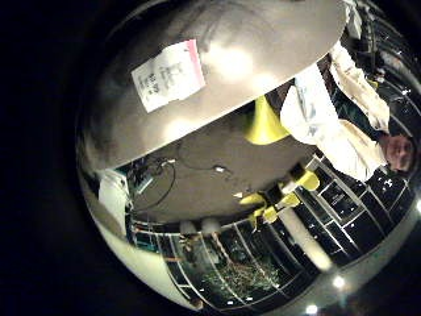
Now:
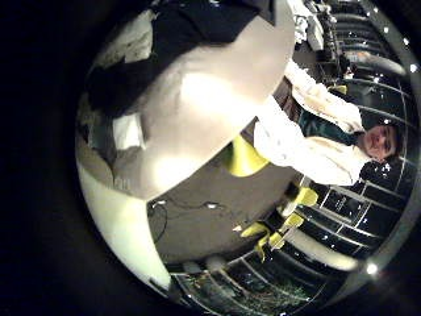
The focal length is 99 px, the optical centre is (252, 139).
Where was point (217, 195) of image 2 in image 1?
[228, 160]
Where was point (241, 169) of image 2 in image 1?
[258, 136]
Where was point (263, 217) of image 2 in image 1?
[264, 189]
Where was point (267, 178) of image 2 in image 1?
[278, 152]
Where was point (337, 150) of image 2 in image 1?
[362, 141]
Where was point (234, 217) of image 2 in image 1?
[238, 184]
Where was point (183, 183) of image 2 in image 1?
[196, 142]
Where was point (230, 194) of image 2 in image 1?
[240, 160]
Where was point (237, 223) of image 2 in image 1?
[239, 190]
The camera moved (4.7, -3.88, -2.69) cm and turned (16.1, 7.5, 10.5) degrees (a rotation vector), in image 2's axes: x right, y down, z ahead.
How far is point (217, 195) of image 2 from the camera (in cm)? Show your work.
In image 1: (228, 160)
Lens distortion: too large to triangulate
Depth by eye ≈ 103.1 cm
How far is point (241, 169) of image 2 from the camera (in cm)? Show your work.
In image 1: (258, 136)
Lens distortion: small
With the camera's turn undone = (258, 136) rotated by (-16.1, -7.5, -10.5) degrees = (247, 164)
Parallax in x = 247 - 241 = 6 px, too small to triangulate
Depth by eye ≈ 60.7 cm
